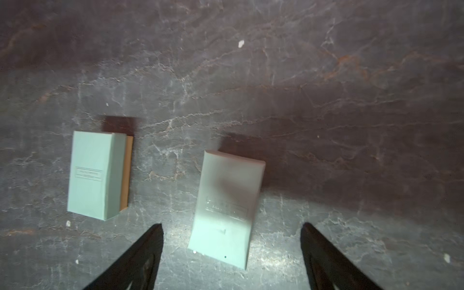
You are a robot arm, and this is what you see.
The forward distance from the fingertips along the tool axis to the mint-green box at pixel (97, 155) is 7.4 centimeters.
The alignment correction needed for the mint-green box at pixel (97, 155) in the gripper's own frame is 13.0 centimeters left and 0.5 centimeters up.
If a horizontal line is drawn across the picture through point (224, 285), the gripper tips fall above it.
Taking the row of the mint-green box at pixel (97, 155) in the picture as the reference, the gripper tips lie below it.
